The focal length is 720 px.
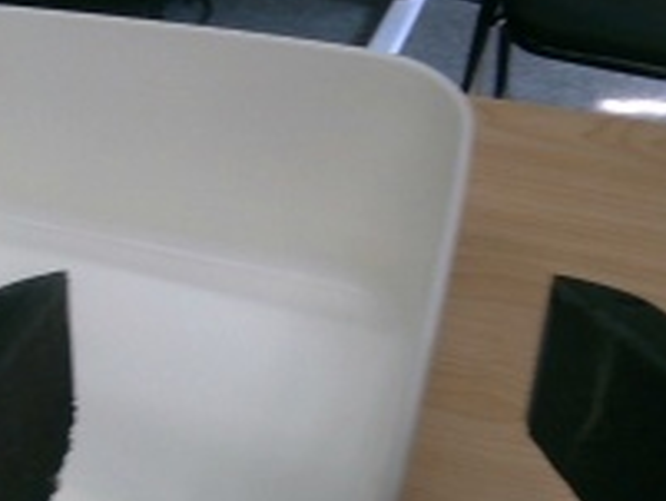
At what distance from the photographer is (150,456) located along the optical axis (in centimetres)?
22.4

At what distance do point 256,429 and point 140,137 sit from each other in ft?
0.375

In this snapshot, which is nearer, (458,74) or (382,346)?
(382,346)

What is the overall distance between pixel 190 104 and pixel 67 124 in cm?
5.4

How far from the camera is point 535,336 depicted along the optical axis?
0.271 meters

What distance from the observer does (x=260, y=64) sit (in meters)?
0.234

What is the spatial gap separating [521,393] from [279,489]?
0.090 metres

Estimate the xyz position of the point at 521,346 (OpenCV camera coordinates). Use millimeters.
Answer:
(66, 35, 268)

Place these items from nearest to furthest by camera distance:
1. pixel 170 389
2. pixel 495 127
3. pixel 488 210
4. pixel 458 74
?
pixel 170 389
pixel 488 210
pixel 495 127
pixel 458 74

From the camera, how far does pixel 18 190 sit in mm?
292

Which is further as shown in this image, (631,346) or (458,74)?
(458,74)

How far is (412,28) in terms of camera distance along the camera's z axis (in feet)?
5.694

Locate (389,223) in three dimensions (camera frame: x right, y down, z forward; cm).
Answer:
(1.8, -0.9, 25.2)

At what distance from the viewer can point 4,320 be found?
82 mm

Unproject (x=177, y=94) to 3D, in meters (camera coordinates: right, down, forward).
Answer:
(-0.054, -0.054, 0.248)

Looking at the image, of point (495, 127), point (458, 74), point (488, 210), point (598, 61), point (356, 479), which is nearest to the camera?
point (356, 479)

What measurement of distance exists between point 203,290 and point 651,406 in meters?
0.212

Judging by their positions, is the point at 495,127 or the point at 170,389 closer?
the point at 170,389

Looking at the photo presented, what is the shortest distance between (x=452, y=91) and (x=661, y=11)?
71.1 cm

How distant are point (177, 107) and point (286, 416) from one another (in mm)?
113

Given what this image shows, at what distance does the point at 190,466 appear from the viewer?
22.2 centimetres

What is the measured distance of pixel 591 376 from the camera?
94mm

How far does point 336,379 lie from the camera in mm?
248
